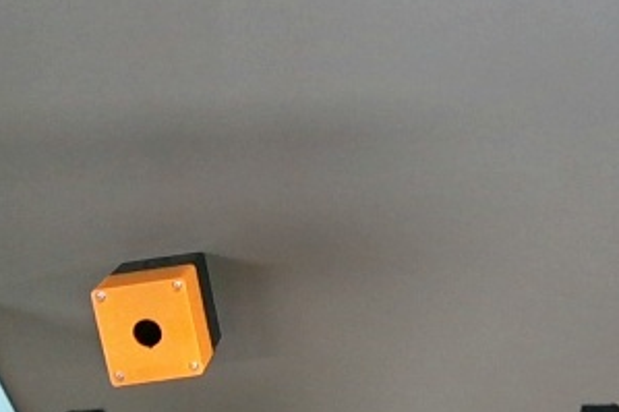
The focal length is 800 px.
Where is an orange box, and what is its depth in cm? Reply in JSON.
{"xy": [156, 315], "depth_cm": 59.4}
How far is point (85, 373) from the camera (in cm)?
66.9
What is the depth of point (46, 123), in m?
0.635
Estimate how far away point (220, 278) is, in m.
0.654
